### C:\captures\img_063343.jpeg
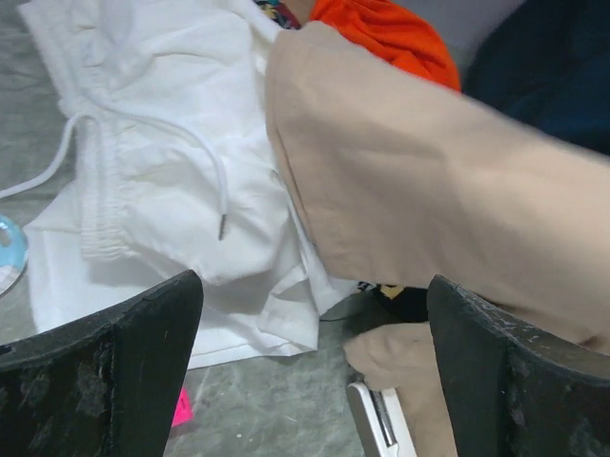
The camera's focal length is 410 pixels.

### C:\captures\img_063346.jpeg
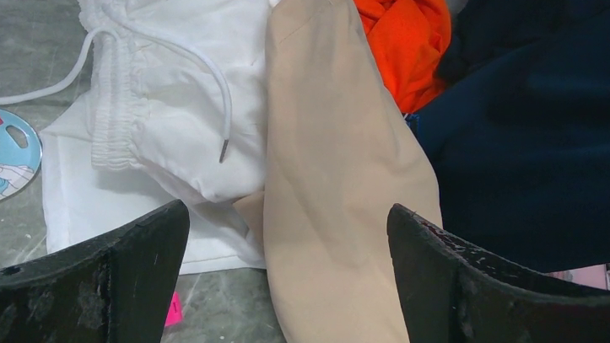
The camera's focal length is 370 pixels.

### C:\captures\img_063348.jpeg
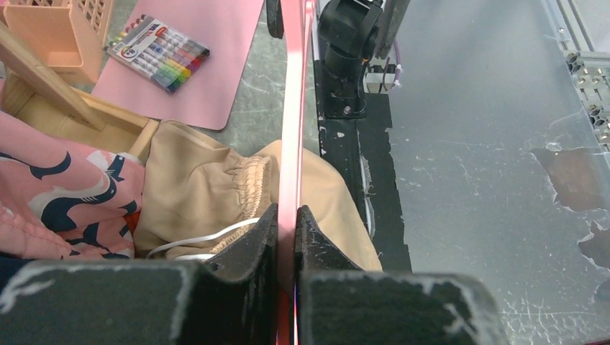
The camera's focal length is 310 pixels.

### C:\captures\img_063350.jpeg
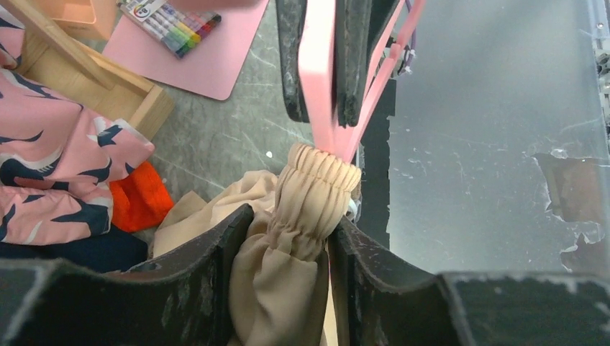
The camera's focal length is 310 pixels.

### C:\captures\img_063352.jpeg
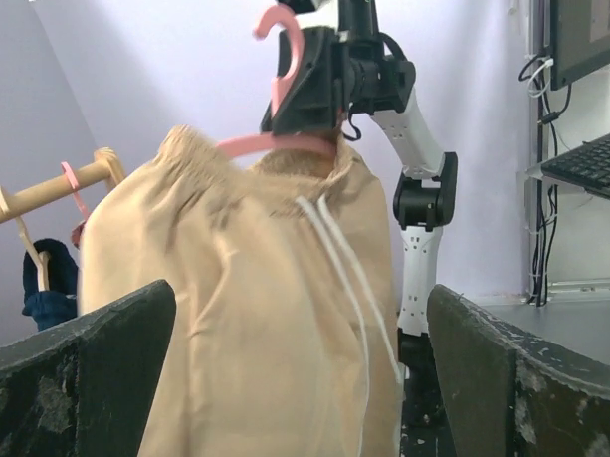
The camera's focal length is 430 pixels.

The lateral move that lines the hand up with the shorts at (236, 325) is 4.6 cm to the left.
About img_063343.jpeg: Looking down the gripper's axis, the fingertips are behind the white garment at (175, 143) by 16.7 cm.
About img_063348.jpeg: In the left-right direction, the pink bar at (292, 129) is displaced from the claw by 0.1 cm to the right.
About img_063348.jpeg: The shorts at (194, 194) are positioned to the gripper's left.
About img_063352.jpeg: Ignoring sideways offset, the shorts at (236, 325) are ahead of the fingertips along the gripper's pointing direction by 4.8 cm.
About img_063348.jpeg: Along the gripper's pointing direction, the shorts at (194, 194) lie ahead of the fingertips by 14.9 cm.
